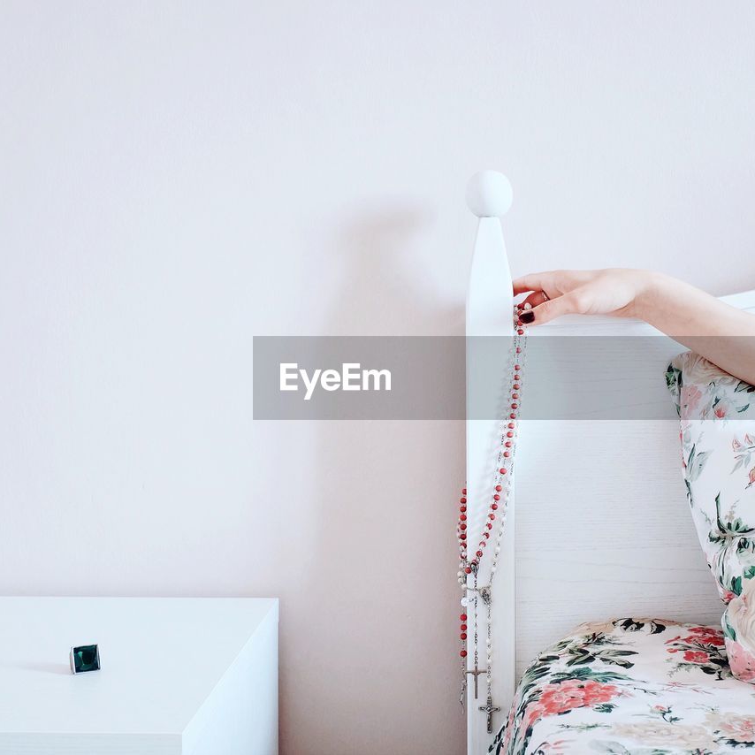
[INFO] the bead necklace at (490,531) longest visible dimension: 430 mm
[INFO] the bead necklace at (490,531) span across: 46 mm
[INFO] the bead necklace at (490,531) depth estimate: 914 mm
